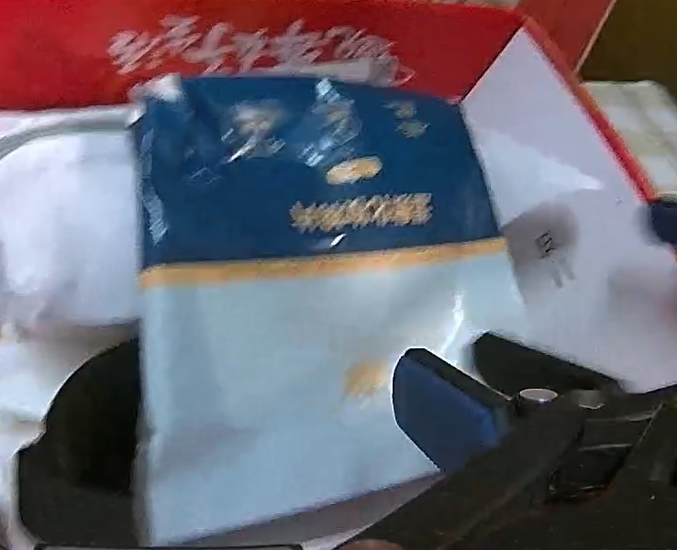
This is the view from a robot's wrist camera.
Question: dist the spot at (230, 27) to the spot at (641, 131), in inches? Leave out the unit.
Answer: 18

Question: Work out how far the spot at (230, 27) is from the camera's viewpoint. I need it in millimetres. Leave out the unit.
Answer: 274

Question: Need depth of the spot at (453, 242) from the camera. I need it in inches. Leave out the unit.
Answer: 10

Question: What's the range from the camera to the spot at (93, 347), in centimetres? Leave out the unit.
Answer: 21

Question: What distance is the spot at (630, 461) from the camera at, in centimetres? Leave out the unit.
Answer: 8

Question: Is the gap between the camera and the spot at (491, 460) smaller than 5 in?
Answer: Yes

